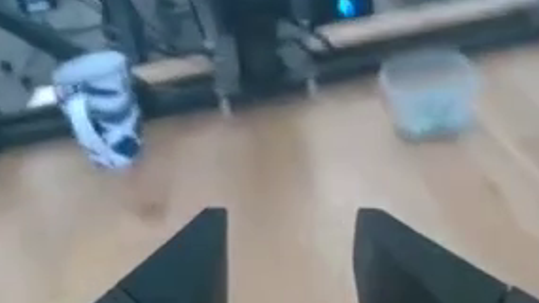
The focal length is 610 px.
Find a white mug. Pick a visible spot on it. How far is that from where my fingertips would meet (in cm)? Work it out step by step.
Where the fingertips would meet: at (294, 249), depth ~ 10.9 cm
White mug: at (93, 78), depth ~ 64.0 cm
Ahead = object depth - fingertip depth = 64.0 - 10.9 = 53.1 cm
Right of the fingertips ~ -15.9 cm
Down from the fingertips ~ -8.8 cm
Straight-line distance = sqrt(ahead**2 + right**2 + down**2) = sqrt(53.1**2 + (-15.9)**2 + (-8.8)**2) = 56.1 cm
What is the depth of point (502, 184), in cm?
51.4
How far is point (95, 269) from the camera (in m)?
0.531
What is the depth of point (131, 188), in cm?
63.9
